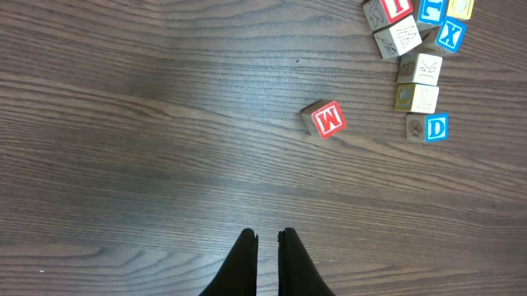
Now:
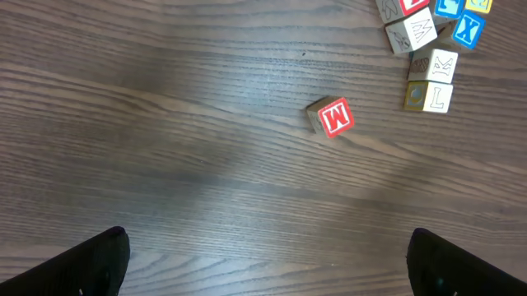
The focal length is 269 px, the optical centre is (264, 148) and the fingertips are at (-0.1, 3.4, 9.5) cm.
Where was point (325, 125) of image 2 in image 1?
[318, 127]
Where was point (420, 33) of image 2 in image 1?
[405, 39]
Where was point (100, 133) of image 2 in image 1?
[110, 138]
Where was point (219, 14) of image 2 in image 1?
[218, 26]
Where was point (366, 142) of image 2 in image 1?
[358, 142]
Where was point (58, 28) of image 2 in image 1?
[71, 43]
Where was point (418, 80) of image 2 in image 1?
[406, 83]
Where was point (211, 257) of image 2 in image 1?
[214, 254]
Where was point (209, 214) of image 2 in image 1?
[212, 213]
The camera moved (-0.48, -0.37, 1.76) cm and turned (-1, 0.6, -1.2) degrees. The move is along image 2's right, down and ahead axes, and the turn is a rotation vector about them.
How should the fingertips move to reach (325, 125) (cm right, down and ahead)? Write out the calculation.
In image 1: (318, 127)
Lens distortion: small
With the camera's turn undone = (318, 127) rotated by (1, -0.6, 1.2) degrees = (316, 123)
Disparity in x = 316 - 325 = -9 px, too small to triangulate
Estimated depth ≈ 25.2 cm
Right of the camera = (x - centre x) * depth / focal length = (325 - 264) * 25.2 / 269 = 5.7 cm
Down from the camera = (y - centre y) * depth / focal length = (125 - 148) * 25.2 / 269 = -2.2 cm
Offset = (right, down, depth) - fingertips = (5.7, -2.2, 25.2) - (-0.1, 3.4, 9.5) = (5.8, -5.6, 15.7) cm
Would closing now pinch that exact spot? no
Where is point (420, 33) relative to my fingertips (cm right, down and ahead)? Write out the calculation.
In image 1: (405, 39)
Lens distortion: small
With the camera's turn undone = (405, 39) rotated by (1, -0.6, 1.2) degrees = (405, 37)
Disparity in x = 405 - 420 = -15 px
Pixels from centre = 405 - 264 = 141 px
Depth = (focal length * move right - pixels from centre * move ahead) / disparity = (269 * (-0.48) - 141 * 1.76) / (-15) = (-129.12 - 248.16) / (-15) = -377.28 / (-15) = 25.2 cm
Right of the camera ≈ 14.9 cm
Down from the camera ≈ -11.0 cm
Offset = (right, down, depth) - fingertips = (14.9, -11.0, 25.2) - (-0.1, 3.4, 9.5) = (15.0, -14.4, 15.7) cm
Would closing now pinch that exact spot? no
